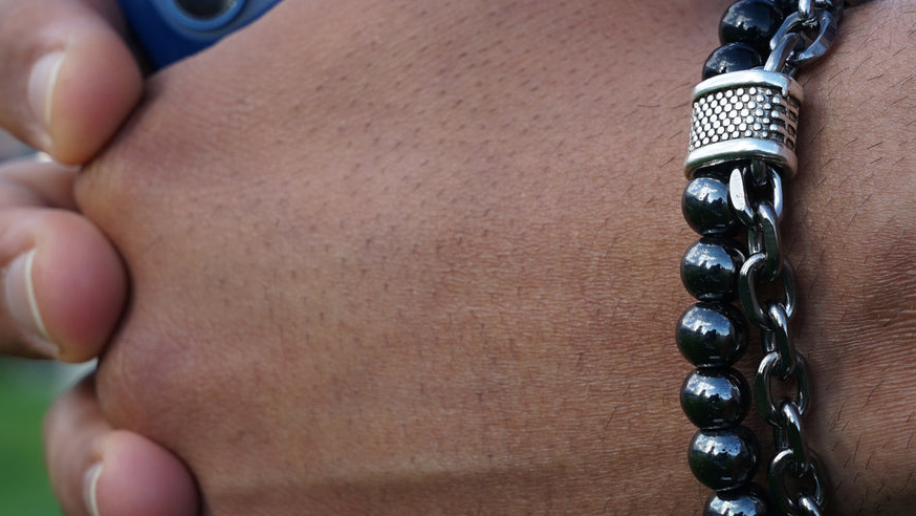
Width across the textured silver bead at column 744, row 120, please. -> 13 mm
What's the range from the camera to the textured silver bead at column 744, row 120? -> 180 mm
Depth of the black beaded bracelet at column 766, row 301 from the viewer? -> 180 mm
